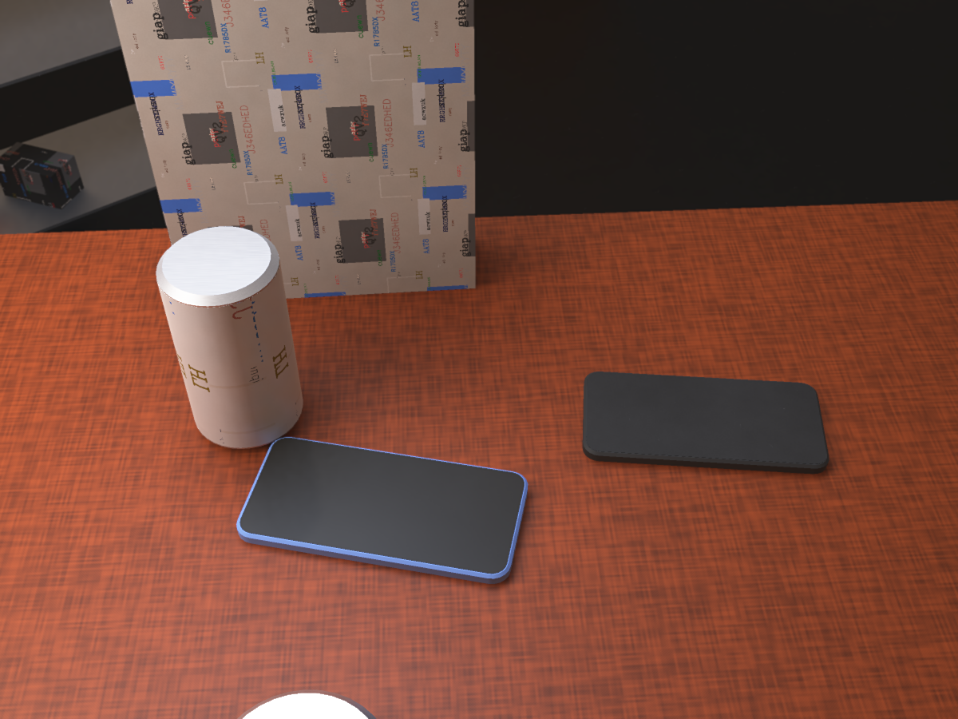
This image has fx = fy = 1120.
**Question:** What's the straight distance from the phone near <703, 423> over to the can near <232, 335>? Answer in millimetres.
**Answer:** 281

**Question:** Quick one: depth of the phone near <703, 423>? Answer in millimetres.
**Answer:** 672

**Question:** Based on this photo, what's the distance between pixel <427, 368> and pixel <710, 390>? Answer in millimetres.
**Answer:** 179

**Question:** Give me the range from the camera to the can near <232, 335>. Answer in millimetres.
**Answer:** 600

